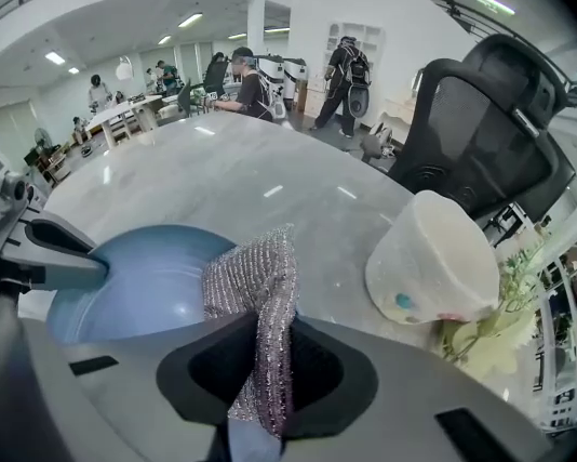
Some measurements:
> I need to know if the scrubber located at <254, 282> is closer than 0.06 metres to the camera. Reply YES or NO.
NO.
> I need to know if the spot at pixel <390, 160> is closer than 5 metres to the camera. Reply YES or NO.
YES.
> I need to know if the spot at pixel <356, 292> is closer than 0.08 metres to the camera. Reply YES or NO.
NO.
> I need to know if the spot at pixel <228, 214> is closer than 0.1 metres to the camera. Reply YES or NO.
NO.
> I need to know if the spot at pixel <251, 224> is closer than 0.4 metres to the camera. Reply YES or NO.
YES.
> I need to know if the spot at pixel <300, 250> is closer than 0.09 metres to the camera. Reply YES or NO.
NO.
